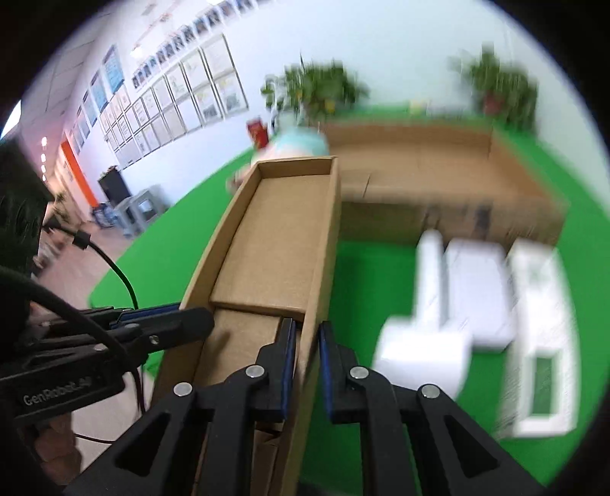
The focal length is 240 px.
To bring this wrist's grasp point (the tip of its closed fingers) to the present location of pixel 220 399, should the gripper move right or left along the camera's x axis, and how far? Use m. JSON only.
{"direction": "left", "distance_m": 0.028}

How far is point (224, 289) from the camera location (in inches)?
6.04

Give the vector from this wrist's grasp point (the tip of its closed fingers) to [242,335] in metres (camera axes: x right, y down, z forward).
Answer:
(-0.042, 0.009, 0.011)

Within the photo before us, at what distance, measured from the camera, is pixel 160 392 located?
0.329 feet

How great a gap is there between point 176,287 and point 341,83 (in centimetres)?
106.9

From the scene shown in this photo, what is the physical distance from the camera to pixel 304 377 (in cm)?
9.3

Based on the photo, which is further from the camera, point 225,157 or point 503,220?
point 225,157

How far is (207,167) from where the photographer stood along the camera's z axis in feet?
5.405

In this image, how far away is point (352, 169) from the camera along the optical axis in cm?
38.9

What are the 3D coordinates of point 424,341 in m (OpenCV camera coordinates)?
(0.063, 0.043, 0.111)

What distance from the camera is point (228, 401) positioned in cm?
6.0

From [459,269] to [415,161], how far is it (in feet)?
0.953

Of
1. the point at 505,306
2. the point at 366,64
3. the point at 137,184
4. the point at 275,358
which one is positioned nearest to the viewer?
the point at 275,358

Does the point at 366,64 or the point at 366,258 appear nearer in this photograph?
the point at 366,258

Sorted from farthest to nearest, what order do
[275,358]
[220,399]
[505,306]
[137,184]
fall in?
[137,184] > [505,306] > [275,358] > [220,399]

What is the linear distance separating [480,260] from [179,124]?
6.630 ft

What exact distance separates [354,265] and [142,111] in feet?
7.696

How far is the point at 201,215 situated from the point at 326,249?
0.371 meters

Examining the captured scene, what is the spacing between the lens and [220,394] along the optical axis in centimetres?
6.3

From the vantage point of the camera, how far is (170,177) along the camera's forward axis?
188.9 centimetres

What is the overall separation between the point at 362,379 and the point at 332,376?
0.43 inches

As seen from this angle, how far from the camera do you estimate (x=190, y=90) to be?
3.831 feet

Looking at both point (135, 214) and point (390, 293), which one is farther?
point (135, 214)

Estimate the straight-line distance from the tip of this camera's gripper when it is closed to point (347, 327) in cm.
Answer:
6.8

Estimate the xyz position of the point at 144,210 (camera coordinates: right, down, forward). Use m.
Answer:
(-1.778, -0.565, 2.076)

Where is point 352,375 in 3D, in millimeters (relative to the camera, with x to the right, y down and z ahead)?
(16, 39, 74)

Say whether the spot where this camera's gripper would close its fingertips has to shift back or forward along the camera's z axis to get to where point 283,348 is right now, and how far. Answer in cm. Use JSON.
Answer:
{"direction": "back", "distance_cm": 3.6}
